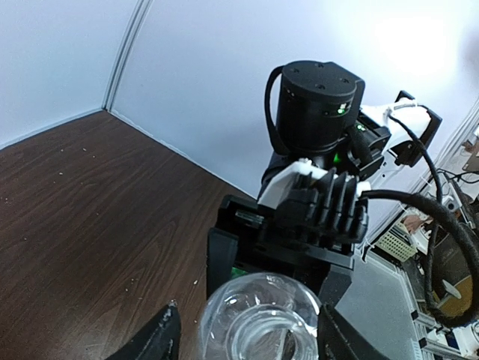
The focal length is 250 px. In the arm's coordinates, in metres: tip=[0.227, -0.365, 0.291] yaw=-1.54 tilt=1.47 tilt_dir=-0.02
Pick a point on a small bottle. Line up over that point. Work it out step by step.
Small bottle: pixel (260, 316)
Spot straight below the gripper: (234, 331)
Error right in the image ≈ 0.009 m
Error up in the image ≈ 0.007 m
Image right, in the arm's axes = (cos(yaw), sin(yaw)) = (cos(-1.54), sin(-1.54)) = (0.031, -1.000)
Image up, in the arm's axes = (-sin(yaw), cos(yaw)) = (1.000, 0.031)
Move = error right · image right + error up · image up = 0.009 · (0.031, -1.000) + 0.007 · (1.000, 0.031) = (0.007, -0.009) m
New position = tip + move = (0.227, -0.365) + (0.007, -0.009) = (0.234, -0.374) m
Length of the move = √(0.007² + (-0.009)²) = 0.011 m
Lined up before moving (within 0.02 m)? 0.011 < 0.02, so yes
